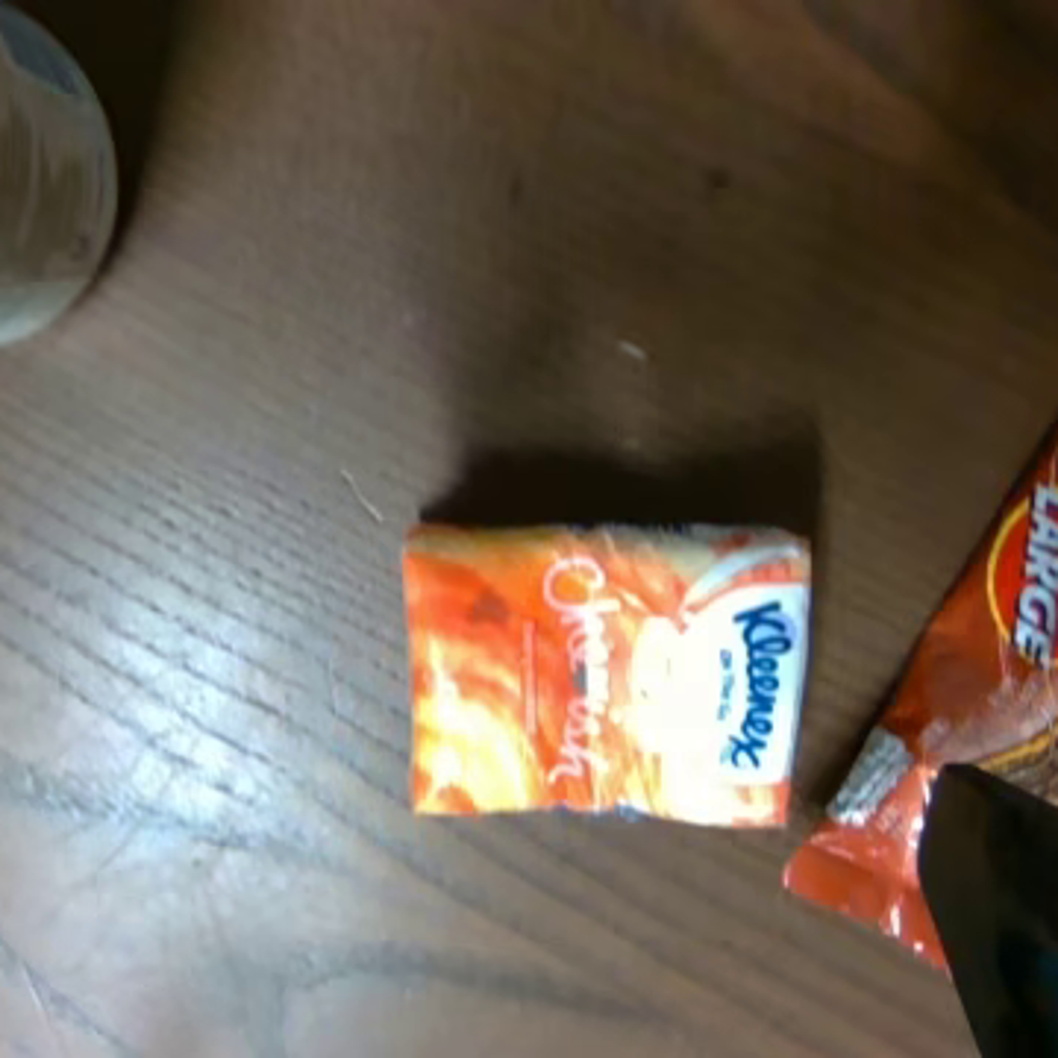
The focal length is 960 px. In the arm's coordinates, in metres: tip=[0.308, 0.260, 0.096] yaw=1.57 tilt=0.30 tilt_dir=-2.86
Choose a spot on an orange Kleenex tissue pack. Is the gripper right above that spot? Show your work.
Orange Kleenex tissue pack: pixel (612, 636)
Spot straight below the gripper: (455, 664)
Error right in the picture: about 0.027 m
Error up in the picture: about 0.006 m
Picture right, in the arm's axes = (cos(yaw), sin(yaw)) = (cos(1.57), sin(1.57)) = (0.001, 1.000)
Picture up, in the arm's axes = (-sin(yaw), cos(yaw)) = (-1.000, 0.001)
Move = error right * picture right + error up * picture up = 0.027 * (0.001, 1.000) + 0.006 * (-1.000, 0.001) = (-0.006, 0.027) m
New position = tip + move = (0.308, 0.260) + (-0.006, 0.027) = (0.302, 0.287) m
Length of the move = sqrt((-0.006)^2 + 0.027^2) = 0.028 m
Lined up (within 0.02 m)? 0.028 >= 0.02, so no
